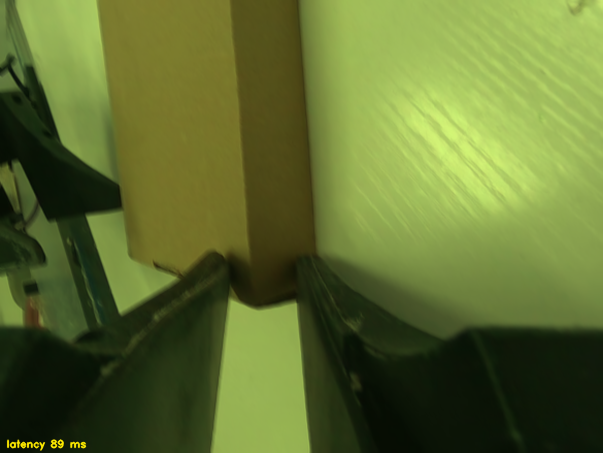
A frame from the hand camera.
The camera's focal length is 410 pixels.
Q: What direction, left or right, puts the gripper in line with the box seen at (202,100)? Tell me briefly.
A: Should be left.
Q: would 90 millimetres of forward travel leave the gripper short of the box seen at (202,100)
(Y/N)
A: N
